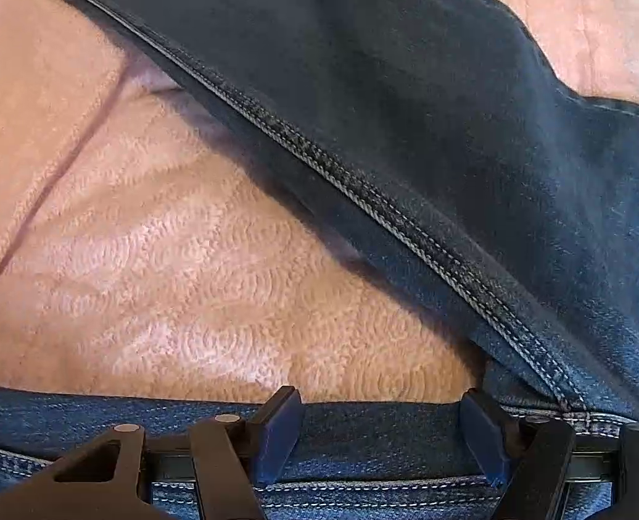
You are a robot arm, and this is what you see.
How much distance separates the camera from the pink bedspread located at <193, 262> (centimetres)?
21.1

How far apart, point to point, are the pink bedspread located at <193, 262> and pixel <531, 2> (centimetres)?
34.7

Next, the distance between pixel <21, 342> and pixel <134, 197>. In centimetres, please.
9.4

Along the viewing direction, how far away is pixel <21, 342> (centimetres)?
19.0

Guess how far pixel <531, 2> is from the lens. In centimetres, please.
32.4

